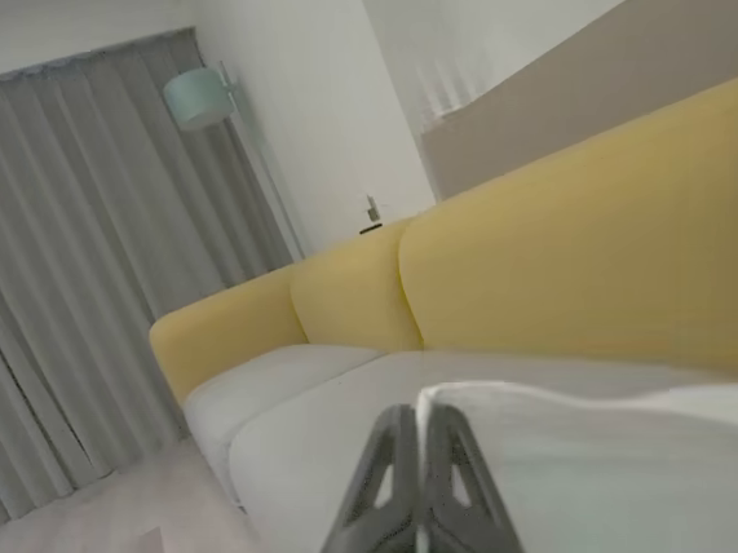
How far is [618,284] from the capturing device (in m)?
0.958

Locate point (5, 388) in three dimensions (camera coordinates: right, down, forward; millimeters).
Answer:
(-1832, 569, 3261)

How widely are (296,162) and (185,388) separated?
1154 millimetres

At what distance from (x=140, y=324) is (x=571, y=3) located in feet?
8.950

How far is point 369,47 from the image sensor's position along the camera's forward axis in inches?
80.43

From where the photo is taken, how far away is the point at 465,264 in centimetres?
138.2

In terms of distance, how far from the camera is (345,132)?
96.55 inches

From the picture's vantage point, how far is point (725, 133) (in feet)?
2.483

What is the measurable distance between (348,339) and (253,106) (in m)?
1.577

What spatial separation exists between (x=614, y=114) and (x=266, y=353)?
1906mm

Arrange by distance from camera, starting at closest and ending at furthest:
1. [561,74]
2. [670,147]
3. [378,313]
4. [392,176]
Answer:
[670,147]
[561,74]
[378,313]
[392,176]

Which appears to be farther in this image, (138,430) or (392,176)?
(138,430)

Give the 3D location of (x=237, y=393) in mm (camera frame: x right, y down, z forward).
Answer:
(-419, 374, 2020)

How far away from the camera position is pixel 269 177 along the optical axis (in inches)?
140.16

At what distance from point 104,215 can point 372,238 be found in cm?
210.3

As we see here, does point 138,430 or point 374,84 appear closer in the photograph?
point 374,84

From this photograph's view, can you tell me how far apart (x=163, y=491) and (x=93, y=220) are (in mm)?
1588

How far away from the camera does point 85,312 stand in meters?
3.430

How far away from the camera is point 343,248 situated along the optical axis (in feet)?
7.267

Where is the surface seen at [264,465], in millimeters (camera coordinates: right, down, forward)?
(-197, 356, 1167)

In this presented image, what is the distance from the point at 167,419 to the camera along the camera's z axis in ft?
11.518

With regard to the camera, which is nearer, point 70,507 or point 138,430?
point 70,507

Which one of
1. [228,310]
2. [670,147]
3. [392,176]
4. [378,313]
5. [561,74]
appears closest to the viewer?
[670,147]
